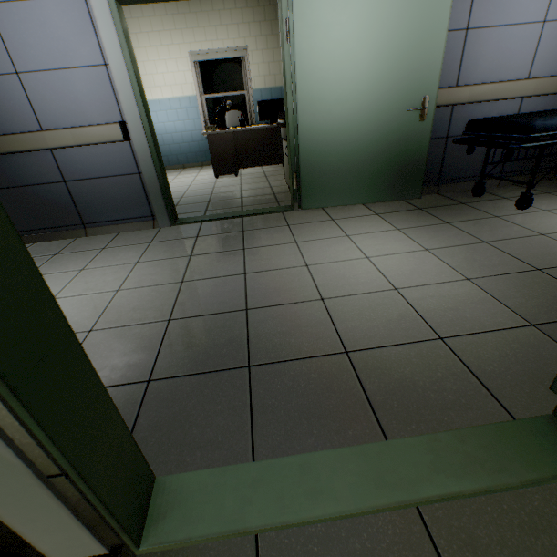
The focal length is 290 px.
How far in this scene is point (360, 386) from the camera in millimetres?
1302

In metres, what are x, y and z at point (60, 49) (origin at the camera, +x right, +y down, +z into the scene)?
(-2.00, -2.10, 2.68)

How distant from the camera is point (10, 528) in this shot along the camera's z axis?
0.68m

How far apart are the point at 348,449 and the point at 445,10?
371cm

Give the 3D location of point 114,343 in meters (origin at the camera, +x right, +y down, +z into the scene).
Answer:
(-0.97, 0.39, 1.71)

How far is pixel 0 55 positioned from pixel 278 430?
3.95 meters

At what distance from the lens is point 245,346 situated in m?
1.59

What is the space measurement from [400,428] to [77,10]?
3968 mm

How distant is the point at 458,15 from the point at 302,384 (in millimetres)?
3831

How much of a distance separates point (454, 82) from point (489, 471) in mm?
3755

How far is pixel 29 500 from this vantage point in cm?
62

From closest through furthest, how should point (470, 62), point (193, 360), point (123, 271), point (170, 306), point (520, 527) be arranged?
point (520, 527) < point (193, 360) < point (170, 306) < point (123, 271) < point (470, 62)

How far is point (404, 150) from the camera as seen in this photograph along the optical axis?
329 cm

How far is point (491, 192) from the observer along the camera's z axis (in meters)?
3.61

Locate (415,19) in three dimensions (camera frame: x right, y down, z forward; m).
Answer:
(1.25, -2.37, 2.75)

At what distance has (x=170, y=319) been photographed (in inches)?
73.6

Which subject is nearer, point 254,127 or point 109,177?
point 109,177

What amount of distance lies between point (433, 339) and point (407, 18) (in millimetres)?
2984

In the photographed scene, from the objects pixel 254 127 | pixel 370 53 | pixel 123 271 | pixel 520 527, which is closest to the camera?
pixel 520 527

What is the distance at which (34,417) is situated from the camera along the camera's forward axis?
534mm

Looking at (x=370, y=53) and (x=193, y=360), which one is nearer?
(x=193, y=360)

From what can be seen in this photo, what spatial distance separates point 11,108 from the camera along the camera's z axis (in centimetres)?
284

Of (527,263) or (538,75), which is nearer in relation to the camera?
(527,263)
